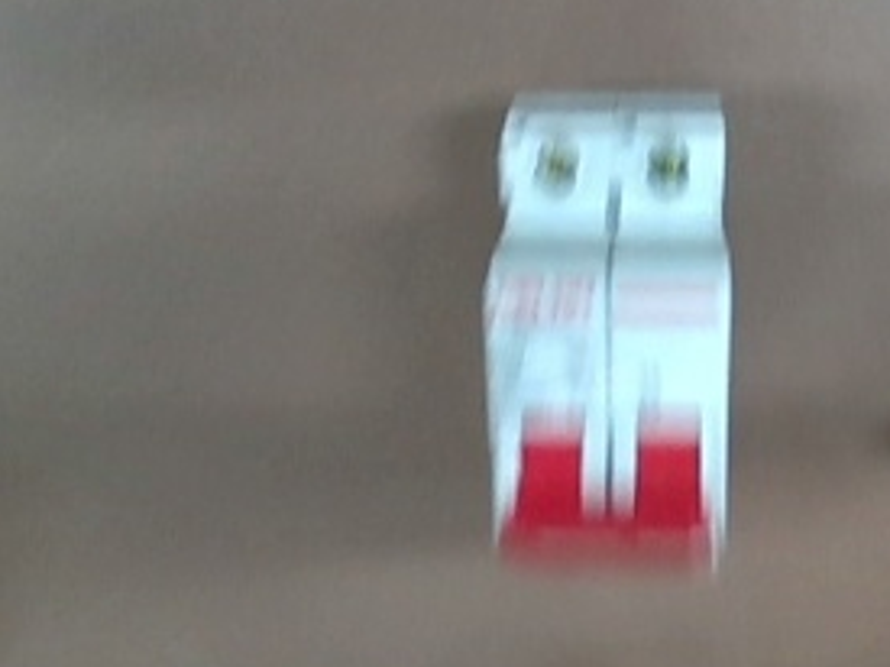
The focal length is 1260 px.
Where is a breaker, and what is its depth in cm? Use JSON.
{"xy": [606, 305], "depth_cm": 18.3}
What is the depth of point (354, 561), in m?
0.27
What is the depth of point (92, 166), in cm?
24.6
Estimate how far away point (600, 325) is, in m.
0.18
